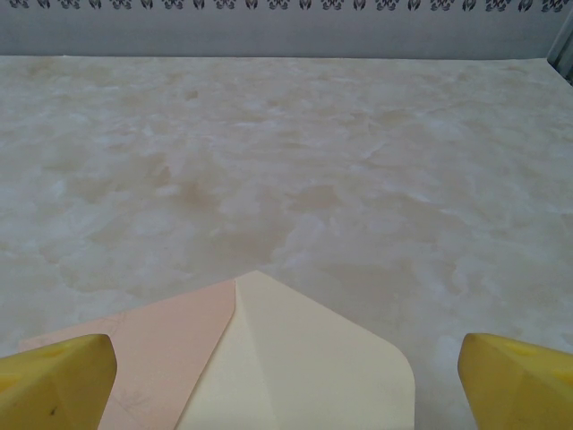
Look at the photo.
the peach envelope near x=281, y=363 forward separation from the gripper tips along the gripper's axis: 53 millimeters
